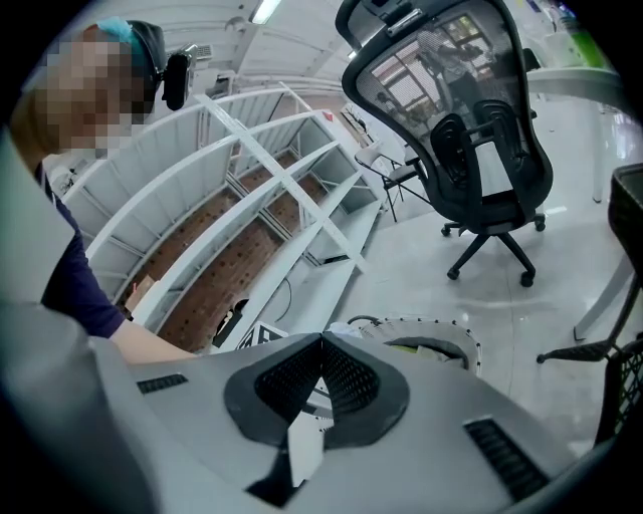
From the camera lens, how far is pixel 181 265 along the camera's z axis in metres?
0.54

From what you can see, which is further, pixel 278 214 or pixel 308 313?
pixel 278 214

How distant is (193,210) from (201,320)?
913 mm

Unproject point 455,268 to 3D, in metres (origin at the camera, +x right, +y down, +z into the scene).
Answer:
(0.672, 0.056, 0.623)

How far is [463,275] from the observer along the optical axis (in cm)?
62.8

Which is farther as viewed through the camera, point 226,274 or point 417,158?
point 226,274

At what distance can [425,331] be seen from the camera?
33.4cm

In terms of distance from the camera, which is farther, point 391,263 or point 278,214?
point 278,214

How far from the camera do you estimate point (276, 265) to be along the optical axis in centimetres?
100.3

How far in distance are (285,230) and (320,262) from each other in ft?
1.72

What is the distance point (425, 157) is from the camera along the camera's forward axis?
15.52 inches

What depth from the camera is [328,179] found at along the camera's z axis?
6.239 feet

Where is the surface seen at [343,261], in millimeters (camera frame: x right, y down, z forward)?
(179, 36, 1318)

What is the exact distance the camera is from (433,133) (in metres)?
0.32

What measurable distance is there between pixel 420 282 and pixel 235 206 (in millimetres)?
1139

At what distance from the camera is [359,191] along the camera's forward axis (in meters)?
1.78

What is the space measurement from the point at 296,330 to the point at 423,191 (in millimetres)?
1851

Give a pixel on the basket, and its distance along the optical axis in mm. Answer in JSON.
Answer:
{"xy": [441, 330], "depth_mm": 295}
